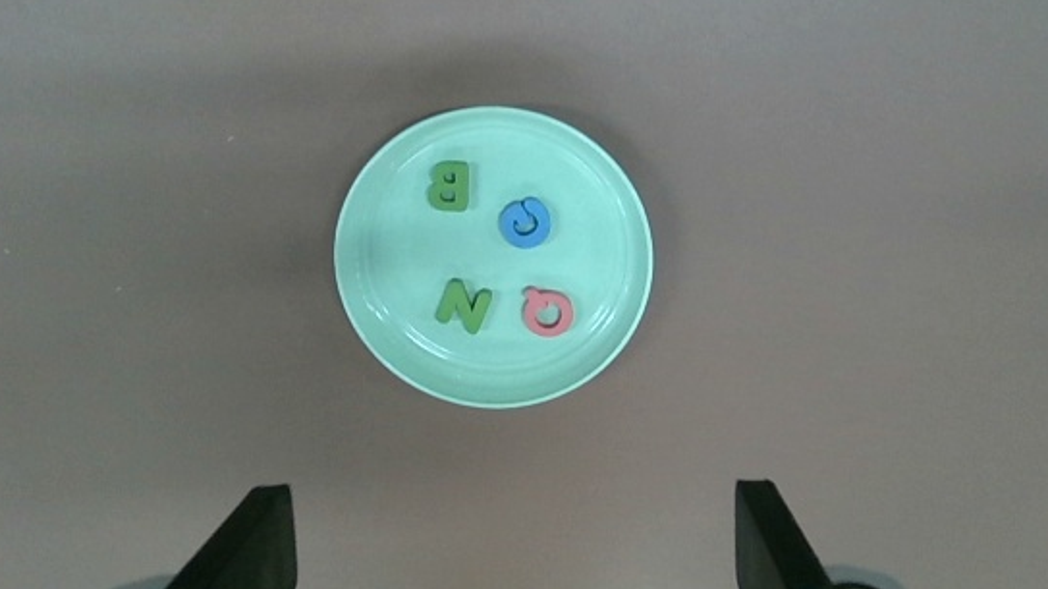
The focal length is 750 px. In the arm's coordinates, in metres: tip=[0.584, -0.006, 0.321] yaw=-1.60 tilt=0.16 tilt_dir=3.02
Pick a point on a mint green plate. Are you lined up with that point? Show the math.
Mint green plate: at (419, 228)
Going straight down, the gripper lands at: (548, 181)
Gap right in the image ≈ -0.083 m
Gap up in the image ≈ -0.030 m
Image right, in the arm's axes = (cos(yaw), sin(yaw)) = (cos(-1.60), sin(-1.60)) = (-0.029, -1.000)
Image up, in the arm's axes = (-sin(yaw), cos(yaw)) = (1.000, -0.029)
Move = gap right × image right + gap up × image up = -0.083 × (-0.029, -1.000) + (-0.030) × (1.000, -0.029) = (-0.028, 0.084) m
Goal = tip + move = (0.584, -0.006) + (-0.028, 0.084) = (0.556, 0.078) m
Distance to move = √((-0.028)² + 0.084²) = 0.089 m
Lined up (within 0.02 m)? 0.089 ≥ 0.02, so no
